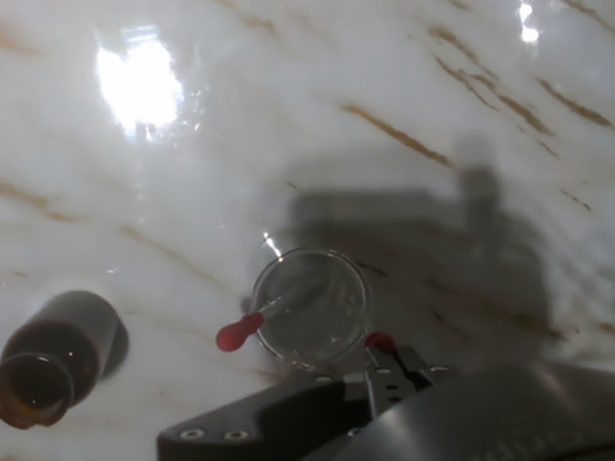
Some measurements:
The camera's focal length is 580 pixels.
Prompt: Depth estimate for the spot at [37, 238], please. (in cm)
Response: about 38.9 cm

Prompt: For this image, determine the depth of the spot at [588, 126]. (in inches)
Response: about 17.1 in

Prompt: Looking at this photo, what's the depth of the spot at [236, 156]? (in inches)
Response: about 15.7 in

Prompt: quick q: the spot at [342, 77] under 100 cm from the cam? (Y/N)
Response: Y

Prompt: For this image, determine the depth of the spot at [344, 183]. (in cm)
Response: about 41.4 cm

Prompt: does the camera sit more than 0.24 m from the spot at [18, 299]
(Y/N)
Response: Y

